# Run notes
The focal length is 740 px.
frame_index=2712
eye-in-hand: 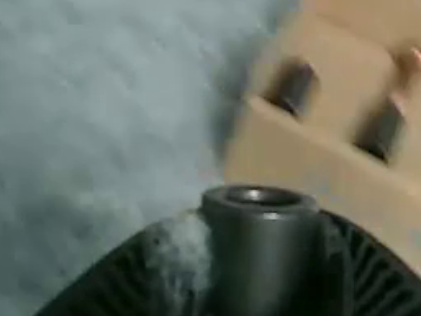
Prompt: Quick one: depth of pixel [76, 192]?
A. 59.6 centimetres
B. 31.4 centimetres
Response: B.

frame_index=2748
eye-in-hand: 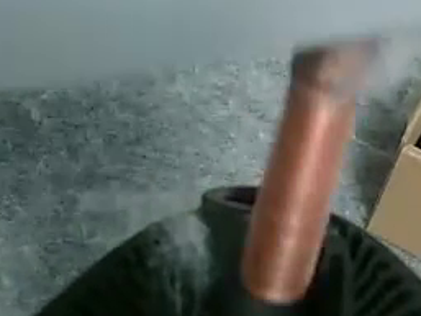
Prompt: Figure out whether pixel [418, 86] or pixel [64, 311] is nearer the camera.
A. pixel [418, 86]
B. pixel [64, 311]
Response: B.

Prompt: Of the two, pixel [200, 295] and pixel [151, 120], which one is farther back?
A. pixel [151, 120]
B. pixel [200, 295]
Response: A.

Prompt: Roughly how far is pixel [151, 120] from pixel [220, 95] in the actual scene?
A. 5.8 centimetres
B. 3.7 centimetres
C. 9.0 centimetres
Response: B.

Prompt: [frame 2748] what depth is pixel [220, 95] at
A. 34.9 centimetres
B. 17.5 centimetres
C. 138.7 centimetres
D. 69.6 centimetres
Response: A.

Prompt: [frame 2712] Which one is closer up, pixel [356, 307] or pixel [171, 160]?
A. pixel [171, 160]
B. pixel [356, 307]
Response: B.

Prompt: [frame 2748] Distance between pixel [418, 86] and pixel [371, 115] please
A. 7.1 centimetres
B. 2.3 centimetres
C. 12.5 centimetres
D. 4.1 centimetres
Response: D.

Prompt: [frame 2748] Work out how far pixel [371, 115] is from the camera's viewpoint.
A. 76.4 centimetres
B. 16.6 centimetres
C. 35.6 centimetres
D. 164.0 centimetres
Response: C.

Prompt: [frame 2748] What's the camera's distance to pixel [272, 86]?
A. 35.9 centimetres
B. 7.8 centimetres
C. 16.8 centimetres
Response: A.

